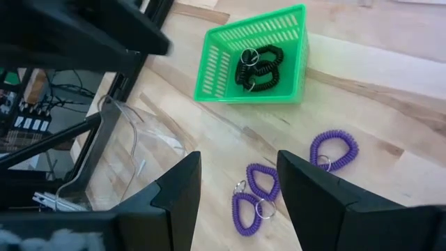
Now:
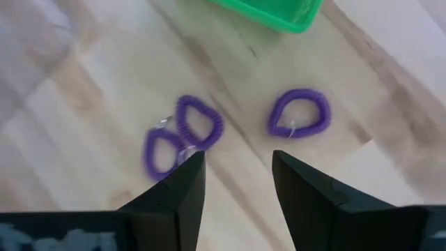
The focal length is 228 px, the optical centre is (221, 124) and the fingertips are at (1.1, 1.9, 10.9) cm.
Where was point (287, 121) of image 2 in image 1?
[325, 159]
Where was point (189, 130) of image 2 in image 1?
[258, 188]
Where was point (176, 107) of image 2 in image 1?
[246, 174]
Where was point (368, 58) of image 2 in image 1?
[365, 94]
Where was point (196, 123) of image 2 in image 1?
[262, 181]
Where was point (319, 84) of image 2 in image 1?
[338, 124]
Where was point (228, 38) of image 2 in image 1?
[267, 119]
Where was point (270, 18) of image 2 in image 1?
[279, 98]
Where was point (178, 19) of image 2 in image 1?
[235, 120]
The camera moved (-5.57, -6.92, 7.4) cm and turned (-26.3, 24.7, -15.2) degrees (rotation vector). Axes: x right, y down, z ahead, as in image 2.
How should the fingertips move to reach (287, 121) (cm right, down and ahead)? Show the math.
Match in image 1: (325, 159)
Lens distortion: small
With the camera's turn undone = (325, 159) rotated by (26.3, -24.7, 15.2) degrees = (223, 65)
Parallax in x = 223 − 287 = -64 px
Pixels from centre = 223 − 221 = 2 px
Depth = (focal length × move right − pixels from centre × move ahead) ÷ parallax = (228 × (-5.57) − 2 × 7.4) ÷ (-64) = (-1269.96 − 14.8) ÷ (-64) = -1284.76 ÷ (-64) = 20.1 cm
Right of the camera = (x − centre x) × depth ÷ focal length = (287 − 221) × 20.1 ÷ 228 = 5.8 cm
Down from the camera = (y − centre y) × depth ÷ focal length = (121 − 124) × 20.1 ÷ 228 = -0.3 cm
Offset = (right, down, depth) − fingertips = (5.8, -0.3, 20.1) − (1.1, 1.9, 10.9) = (4.7, -2.2, 9.2) cm
Between the fingers? no
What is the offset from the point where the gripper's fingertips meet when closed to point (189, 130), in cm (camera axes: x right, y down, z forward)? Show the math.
Match in image 1: (258, 188)
Lens distortion: small
With the camera's turn undone = (258, 188) rotated by (26.3, -24.7, 15.2) degrees = (153, 75)
Parallax in y = 75 − 130 = -55 px
Pixels from centre = 75 − 124 = -49 px
Depth = (focal length × move down − pixels from centre × move ahead) ÷ parallax = (228 × (-6.92) − (-49) × 7.4) ÷ (-55) = (-1577.76 − (-362.6)) ÷ (-55) = -1215.16 ÷ (-55) = 22.1 cm
Right of the camera = (x − centre x) × depth ÷ focal length = (189 − 221) × 22.1 ÷ 228 = -3.1 cm
Down from the camera = (y − centre y) × depth ÷ focal length = (130 − 124) × 22.1 ÷ 228 = 0.6 cm
Offset = (right, down, depth) − fingertips = (-3.1, 0.6, 22.1) − (1.1, 1.9, 10.9) = (-4.2, -1.3, 11.2) cm
Between the fingers? no
